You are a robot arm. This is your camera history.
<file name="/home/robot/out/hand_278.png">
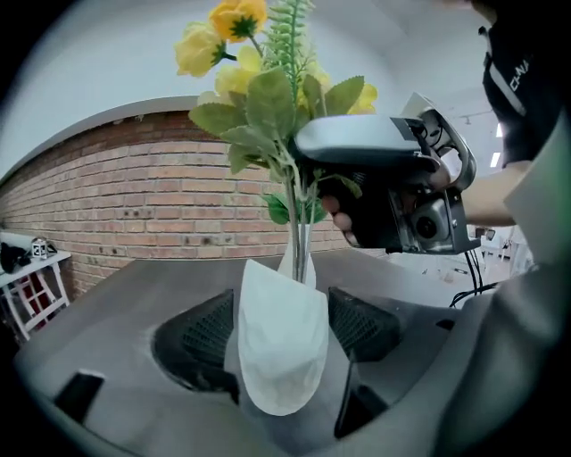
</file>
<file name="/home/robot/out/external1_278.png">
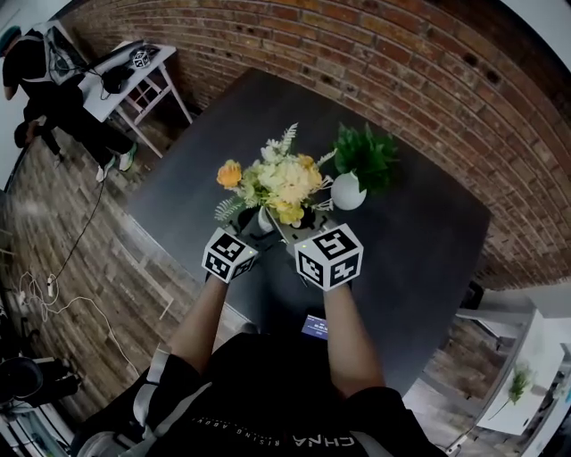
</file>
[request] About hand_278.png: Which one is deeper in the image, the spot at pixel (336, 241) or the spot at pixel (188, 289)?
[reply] the spot at pixel (336, 241)
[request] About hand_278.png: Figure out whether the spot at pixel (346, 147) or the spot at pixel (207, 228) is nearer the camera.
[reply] the spot at pixel (346, 147)
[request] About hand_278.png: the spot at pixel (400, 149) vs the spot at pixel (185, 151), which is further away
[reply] the spot at pixel (185, 151)
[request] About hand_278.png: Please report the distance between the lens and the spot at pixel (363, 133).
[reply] 0.073 m
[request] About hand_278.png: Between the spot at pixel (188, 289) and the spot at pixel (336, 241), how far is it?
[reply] 0.783 m
